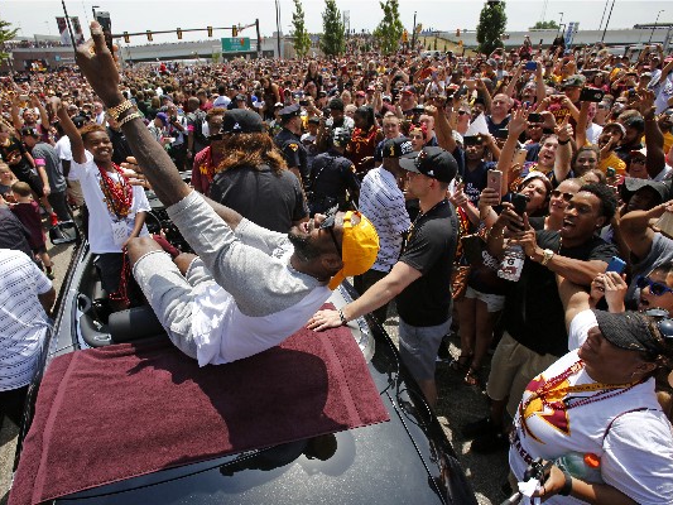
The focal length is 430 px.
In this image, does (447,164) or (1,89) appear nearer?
(447,164)

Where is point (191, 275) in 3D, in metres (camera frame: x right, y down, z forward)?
(-0.85, 0.14, 2.52)

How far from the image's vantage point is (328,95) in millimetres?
14374

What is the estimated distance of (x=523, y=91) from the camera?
991cm

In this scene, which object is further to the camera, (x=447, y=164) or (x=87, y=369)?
(x=447, y=164)

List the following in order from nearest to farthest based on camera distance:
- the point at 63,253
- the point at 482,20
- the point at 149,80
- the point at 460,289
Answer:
the point at 460,289 → the point at 63,253 → the point at 149,80 → the point at 482,20

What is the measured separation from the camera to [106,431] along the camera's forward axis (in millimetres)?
1786

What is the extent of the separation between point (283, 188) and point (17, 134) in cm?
731

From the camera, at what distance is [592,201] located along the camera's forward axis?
2.81 metres

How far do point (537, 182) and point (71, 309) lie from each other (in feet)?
12.5

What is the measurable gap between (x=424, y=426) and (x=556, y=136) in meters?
3.97

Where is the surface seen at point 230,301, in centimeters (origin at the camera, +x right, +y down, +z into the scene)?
(-50, 23, 205)

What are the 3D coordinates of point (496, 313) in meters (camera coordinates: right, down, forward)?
(1.47, 0.56, 3.98)

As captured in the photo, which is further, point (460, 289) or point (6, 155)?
point (6, 155)

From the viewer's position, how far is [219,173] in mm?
3320

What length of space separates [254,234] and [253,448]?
3.74ft

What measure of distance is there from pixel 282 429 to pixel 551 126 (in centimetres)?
555

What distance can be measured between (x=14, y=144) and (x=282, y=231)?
6.43 m

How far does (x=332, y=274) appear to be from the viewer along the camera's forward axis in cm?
204

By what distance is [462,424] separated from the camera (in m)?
3.59

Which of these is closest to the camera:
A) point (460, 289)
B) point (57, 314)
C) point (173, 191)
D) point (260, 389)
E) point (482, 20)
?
point (173, 191)

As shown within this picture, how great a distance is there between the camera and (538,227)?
3488 mm

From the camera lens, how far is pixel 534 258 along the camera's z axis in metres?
2.82
